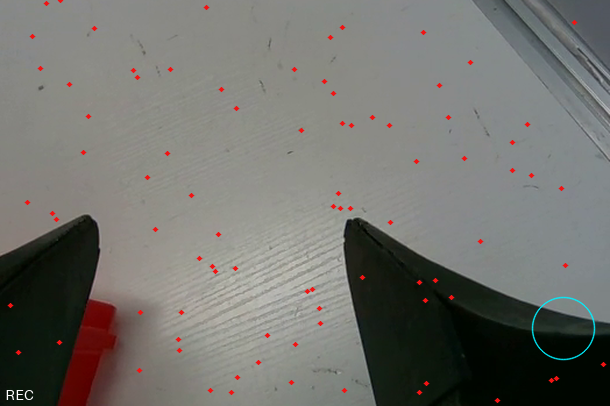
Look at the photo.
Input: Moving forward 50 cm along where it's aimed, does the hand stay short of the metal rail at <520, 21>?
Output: no
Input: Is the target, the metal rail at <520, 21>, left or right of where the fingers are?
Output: right
